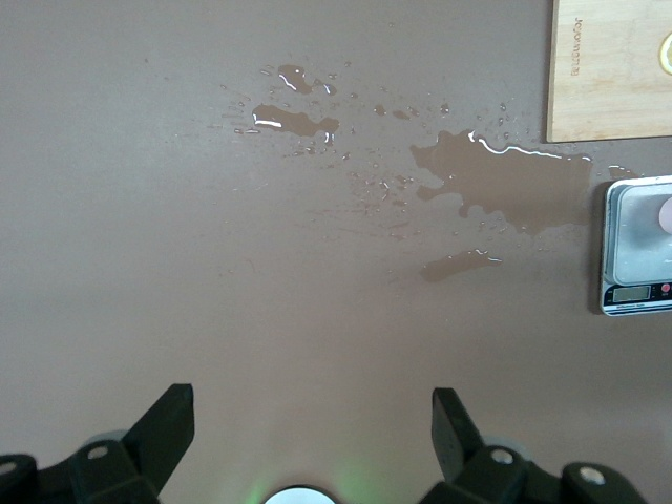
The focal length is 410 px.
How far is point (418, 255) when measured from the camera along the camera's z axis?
608 mm

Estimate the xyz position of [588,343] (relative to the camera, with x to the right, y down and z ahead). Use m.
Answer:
(0.397, 0.139, 0.644)

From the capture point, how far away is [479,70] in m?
0.55

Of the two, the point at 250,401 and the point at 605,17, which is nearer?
the point at 605,17

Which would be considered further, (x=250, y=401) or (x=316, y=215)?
(x=250, y=401)

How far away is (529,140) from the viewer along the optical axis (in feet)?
1.87

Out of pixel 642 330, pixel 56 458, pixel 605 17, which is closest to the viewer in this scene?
pixel 605 17

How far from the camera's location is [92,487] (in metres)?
0.09

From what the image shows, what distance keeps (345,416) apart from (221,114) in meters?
0.50

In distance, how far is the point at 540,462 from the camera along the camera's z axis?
0.69 meters

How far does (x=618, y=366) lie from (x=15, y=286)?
3.133ft

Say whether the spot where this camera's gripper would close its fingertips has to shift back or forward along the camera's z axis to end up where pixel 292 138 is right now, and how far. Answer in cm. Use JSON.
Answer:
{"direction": "forward", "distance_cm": 40.4}

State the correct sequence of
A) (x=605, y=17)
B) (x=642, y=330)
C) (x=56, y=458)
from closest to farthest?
(x=605, y=17) < (x=642, y=330) < (x=56, y=458)

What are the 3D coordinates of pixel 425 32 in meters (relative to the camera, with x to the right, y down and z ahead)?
(0.115, -0.299, 0.538)

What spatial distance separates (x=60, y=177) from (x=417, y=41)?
534mm

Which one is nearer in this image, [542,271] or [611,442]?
[542,271]

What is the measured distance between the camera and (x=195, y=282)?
0.61 m

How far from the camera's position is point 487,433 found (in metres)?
0.68

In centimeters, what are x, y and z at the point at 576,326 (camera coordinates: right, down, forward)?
(37.4, 11.0, 63.6)

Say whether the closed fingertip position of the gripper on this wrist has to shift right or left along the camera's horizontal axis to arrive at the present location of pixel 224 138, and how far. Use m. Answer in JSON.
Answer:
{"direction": "left", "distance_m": 0.150}

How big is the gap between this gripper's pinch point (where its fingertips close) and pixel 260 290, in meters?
0.47

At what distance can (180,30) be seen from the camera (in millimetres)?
535

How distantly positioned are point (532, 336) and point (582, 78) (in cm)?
38.0

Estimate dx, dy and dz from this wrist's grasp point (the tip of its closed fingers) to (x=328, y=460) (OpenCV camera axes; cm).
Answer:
(-0.9, 28.4, 52.3)

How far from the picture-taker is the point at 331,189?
0.58 meters

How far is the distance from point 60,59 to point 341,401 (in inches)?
25.19

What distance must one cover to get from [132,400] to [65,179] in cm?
36.0
